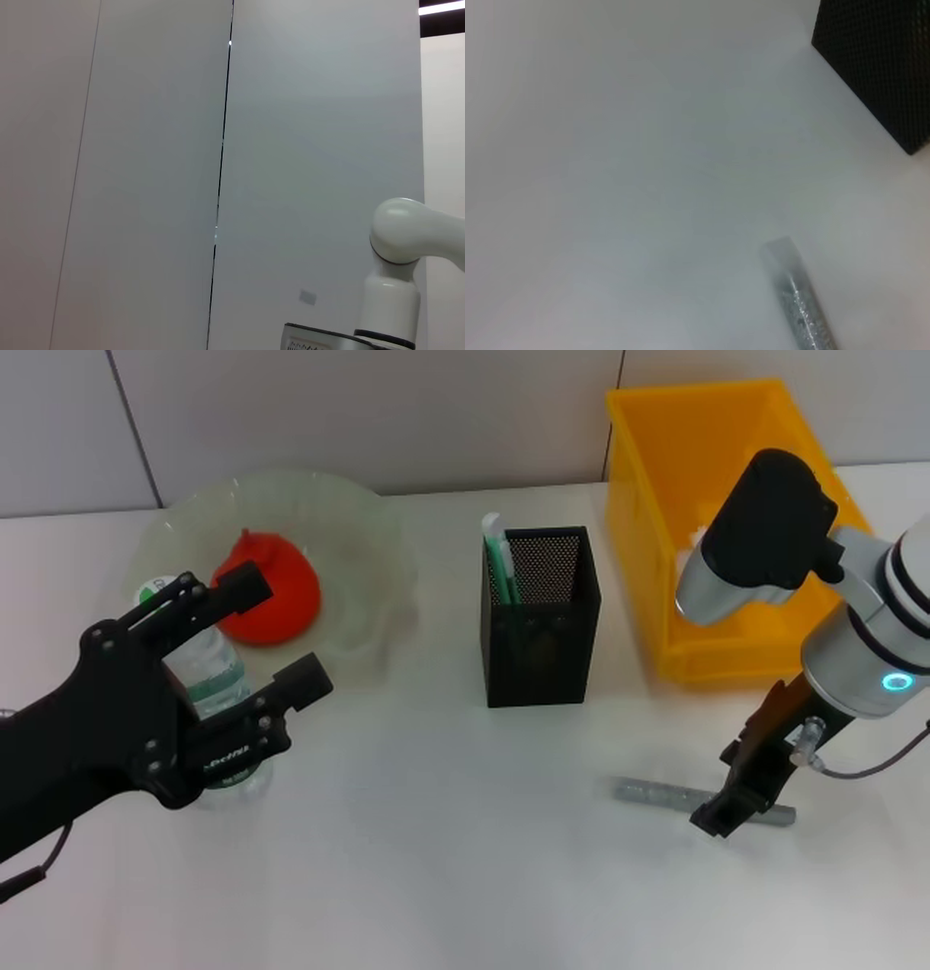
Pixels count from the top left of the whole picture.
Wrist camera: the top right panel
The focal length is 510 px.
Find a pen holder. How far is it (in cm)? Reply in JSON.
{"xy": [913, 61], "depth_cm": 18.3}
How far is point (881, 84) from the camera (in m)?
0.210
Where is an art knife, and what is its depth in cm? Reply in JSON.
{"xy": [807, 324], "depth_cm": 20.0}
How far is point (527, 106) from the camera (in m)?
0.235
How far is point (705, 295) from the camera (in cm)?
21.2
